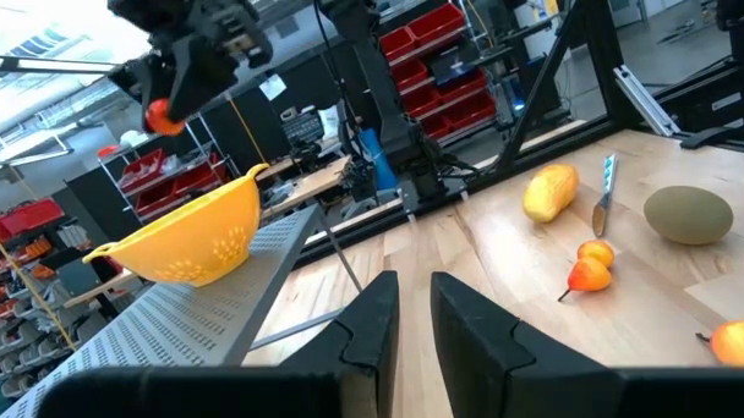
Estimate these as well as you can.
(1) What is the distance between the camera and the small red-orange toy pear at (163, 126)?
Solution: 0.368 m
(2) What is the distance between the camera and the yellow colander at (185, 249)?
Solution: 0.341 m
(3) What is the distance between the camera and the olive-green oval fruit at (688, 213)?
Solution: 0.347 m
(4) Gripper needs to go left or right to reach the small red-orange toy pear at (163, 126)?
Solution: left
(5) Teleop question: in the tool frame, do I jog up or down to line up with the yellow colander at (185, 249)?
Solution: down
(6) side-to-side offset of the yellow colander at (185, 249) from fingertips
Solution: left: 0.179 m
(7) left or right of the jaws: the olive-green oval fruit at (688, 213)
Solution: right
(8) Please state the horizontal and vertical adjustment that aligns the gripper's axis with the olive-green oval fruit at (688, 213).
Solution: right: 0.262 m, down: 0.054 m
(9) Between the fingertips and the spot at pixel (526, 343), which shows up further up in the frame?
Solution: the fingertips
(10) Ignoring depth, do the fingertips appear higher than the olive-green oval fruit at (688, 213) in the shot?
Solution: no
